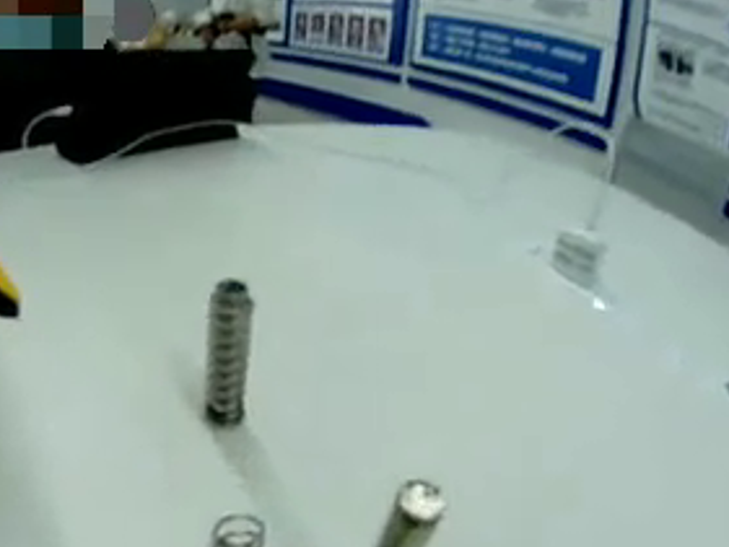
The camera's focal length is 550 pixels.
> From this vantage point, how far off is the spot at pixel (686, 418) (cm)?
27.0
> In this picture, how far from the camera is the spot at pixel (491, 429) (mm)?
226
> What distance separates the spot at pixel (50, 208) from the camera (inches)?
15.0
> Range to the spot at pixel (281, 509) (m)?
0.164
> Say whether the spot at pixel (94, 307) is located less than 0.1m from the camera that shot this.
no
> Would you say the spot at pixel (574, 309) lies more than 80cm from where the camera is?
no
